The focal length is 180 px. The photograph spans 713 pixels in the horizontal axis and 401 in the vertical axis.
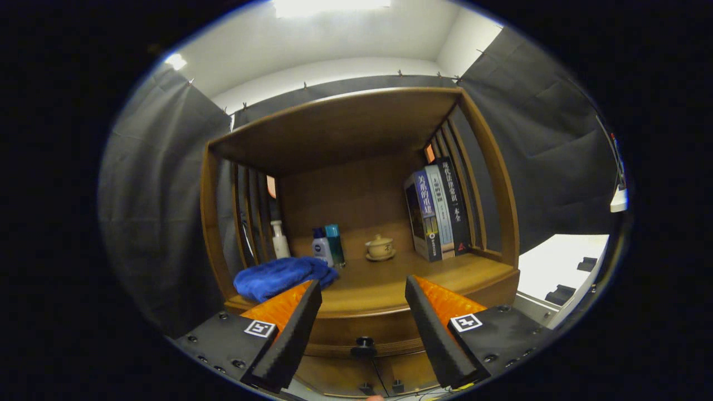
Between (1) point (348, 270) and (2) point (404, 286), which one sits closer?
(2) point (404, 286)

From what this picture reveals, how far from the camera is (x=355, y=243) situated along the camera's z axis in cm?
62.3

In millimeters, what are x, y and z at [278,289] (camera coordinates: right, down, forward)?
(-142, 160, 260)

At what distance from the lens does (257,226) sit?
0.470 meters

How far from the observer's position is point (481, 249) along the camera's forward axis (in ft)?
1.140

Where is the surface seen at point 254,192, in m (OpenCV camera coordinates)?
(-0.323, -0.052, 0.485)

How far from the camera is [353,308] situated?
0.820 feet

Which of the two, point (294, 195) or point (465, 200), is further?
point (294, 195)

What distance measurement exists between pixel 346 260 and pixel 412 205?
0.314 metres

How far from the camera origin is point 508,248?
239 millimetres

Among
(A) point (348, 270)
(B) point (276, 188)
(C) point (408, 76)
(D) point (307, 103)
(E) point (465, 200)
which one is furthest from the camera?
(C) point (408, 76)

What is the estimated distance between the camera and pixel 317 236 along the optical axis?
55.2 cm

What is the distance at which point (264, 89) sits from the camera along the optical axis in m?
1.296

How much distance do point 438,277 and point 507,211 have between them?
0.189 metres

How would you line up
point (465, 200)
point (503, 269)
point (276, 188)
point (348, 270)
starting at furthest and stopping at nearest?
point (276, 188) → point (348, 270) → point (465, 200) → point (503, 269)

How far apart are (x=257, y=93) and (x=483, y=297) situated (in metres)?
2.262

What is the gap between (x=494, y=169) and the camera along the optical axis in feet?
0.827

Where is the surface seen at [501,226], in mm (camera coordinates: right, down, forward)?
(254, 39, 259)

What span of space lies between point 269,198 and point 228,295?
1.316 ft

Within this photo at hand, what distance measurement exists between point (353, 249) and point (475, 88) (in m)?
1.793

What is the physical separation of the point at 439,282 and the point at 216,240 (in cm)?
45.3

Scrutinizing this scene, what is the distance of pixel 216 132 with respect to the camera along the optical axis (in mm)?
1003
